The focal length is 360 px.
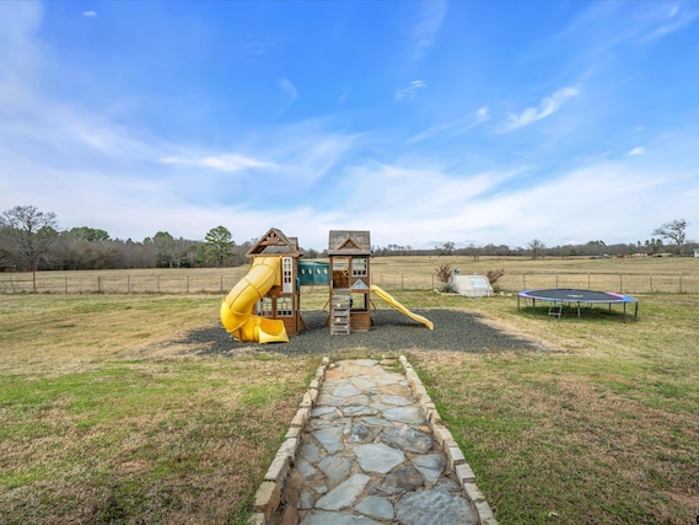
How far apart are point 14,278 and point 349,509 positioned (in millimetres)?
51984

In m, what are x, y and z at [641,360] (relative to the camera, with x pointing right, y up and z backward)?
(6.59, -2.23, -7.96)

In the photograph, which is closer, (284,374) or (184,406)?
(184,406)

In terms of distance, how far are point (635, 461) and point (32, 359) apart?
457 inches

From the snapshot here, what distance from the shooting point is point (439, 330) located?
11611 mm

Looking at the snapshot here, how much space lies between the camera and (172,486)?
3.54 metres

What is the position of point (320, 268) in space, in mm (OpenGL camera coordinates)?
(-997, -227, -12461)

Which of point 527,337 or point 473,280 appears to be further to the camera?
point 473,280

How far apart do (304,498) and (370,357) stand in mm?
5196

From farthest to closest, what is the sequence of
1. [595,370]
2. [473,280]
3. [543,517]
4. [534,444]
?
[473,280], [595,370], [534,444], [543,517]

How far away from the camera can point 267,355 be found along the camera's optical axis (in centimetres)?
893

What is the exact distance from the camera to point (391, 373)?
732cm

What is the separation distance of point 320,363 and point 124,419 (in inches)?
151

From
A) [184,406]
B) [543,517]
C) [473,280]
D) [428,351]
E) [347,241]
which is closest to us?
[543,517]

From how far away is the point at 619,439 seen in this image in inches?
171

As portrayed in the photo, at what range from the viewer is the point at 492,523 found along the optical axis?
2861 millimetres

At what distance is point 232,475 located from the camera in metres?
3.69

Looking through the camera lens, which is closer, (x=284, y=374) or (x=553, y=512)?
(x=553, y=512)

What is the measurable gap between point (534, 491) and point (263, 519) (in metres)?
2.48

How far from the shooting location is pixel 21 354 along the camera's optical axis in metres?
9.21

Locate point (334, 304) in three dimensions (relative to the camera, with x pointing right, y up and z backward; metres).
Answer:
(-0.46, -1.35, -11.57)

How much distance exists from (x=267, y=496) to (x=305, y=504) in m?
0.39

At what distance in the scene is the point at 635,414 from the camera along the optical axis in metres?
5.02
